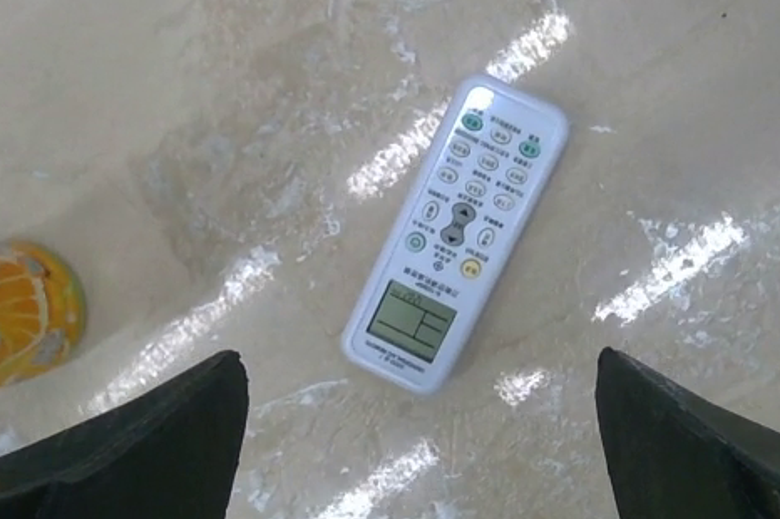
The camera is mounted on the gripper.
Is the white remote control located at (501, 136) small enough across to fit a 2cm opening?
No

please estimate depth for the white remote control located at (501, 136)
26.1cm

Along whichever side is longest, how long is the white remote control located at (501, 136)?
12.9cm

